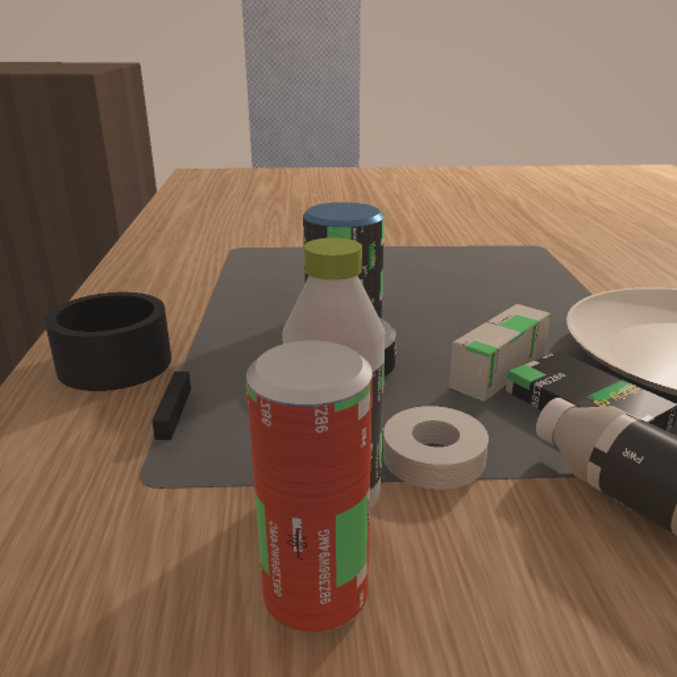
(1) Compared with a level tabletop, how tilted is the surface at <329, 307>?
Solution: 64 deg
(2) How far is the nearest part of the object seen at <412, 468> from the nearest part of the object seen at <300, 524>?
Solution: 80 mm
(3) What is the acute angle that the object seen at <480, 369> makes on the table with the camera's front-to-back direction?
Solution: 42 deg
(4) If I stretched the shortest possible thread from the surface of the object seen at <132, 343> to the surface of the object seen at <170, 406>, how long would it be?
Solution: 30 mm
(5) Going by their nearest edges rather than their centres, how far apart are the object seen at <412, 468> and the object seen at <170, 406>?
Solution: 148 mm
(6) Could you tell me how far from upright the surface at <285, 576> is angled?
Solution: 0 deg
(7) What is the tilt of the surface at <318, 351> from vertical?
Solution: 90 deg
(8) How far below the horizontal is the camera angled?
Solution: 25 deg
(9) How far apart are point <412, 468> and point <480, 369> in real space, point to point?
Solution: 122 mm
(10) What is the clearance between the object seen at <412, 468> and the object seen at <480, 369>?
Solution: 51 mm
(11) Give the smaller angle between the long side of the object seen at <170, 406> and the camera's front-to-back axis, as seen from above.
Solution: 0 deg
